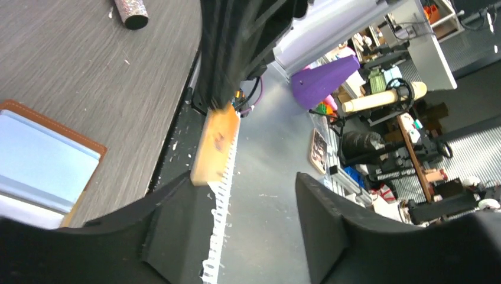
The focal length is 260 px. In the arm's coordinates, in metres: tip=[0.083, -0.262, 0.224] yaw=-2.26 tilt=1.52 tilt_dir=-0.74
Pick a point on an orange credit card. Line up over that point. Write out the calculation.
Orange credit card: at (223, 119)
Spot straight below the gripper: (106, 242)
Error right in the image ≈ -0.023 m, ignoring height (the point only appears right of the landing spot because of the viewpoint)
Error up in the image ≈ 0.024 m
Image right, in the arm's axes = (cos(yaw), sin(yaw)) = (cos(-2.26), sin(-2.26)) = (-0.636, -0.772)
Image up, in the arm's axes = (-sin(yaw), cos(yaw)) = (0.772, -0.636)
Move = error right × image right + error up × image up = -0.023 × (-0.636, -0.772) + 0.024 × (0.772, -0.636) = (0.033, 0.002) m
Target = tip + move = (0.083, -0.262) + (0.033, 0.002) = (0.116, -0.260) m
Length of the move = √(0.033² + 0.002²) = 0.033 m
Lined up before moving (within 0.02 m)? 0.033 ≥ 0.02, so no
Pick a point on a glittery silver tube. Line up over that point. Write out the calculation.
Glittery silver tube: at (131, 21)
Spot straight below the gripper: (106, 242)
Error right in the image ≈ -0.072 m, ignoring height (the point only appears right of the landing spot because of the viewpoint)
Error up in the image ≈ 0.317 m
Image right, in the arm's axes = (cos(yaw), sin(yaw)) = (cos(-2.26), sin(-2.26)) = (-0.636, -0.772)
Image up, in the arm's axes = (-sin(yaw), cos(yaw)) = (0.772, -0.636)
Move = error right × image right + error up × image up = -0.072 × (-0.636, -0.772) + 0.317 × (0.772, -0.636) = (0.291, -0.146) m
Target = tip + move = (0.083, -0.262) + (0.291, -0.146) = (0.374, -0.408) m
Length of the move = √(0.291² + (-0.146)²) = 0.326 m
Lined up before moving (within 0.02 m)? 0.326 ≥ 0.02, so no
